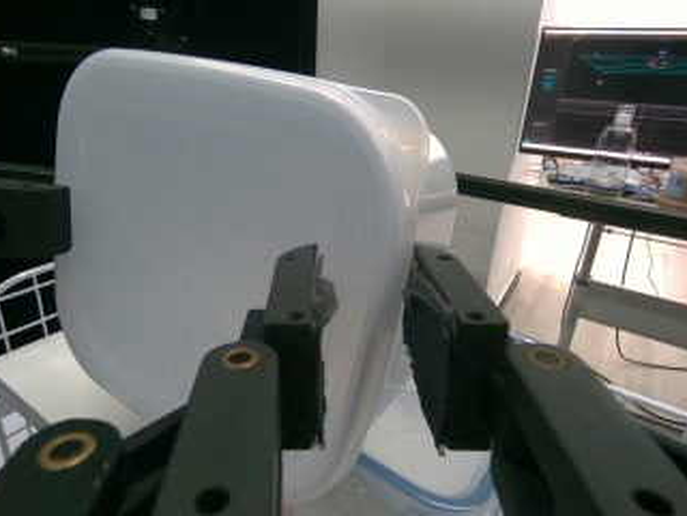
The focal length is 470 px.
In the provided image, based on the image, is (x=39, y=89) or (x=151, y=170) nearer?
(x=151, y=170)

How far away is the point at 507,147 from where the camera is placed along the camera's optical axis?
142.4 centimetres

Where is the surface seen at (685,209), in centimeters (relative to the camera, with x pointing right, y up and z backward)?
(72.5, 10.3, -101.6)

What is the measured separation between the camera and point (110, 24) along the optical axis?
1118mm

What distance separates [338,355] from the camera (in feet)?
0.352

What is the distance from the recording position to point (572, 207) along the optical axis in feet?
2.993

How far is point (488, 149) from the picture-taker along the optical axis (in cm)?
144.7

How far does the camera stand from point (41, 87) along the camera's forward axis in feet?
3.284

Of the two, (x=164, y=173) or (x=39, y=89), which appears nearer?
(x=164, y=173)

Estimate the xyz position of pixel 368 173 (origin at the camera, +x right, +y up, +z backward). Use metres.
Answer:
(0.005, 0.017, -0.097)

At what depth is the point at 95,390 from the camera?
0.890ft

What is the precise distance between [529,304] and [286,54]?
4.868 ft

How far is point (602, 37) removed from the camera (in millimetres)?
1261

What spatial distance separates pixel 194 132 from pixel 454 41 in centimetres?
143.6

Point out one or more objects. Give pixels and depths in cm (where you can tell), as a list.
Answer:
- white wire basket (7,312)
- container (194,216): 13.9 cm
- monitor (666,89): 125.3 cm

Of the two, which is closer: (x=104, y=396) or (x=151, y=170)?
(x=151, y=170)

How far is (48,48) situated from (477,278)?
1.376 metres

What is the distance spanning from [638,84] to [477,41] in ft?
1.445
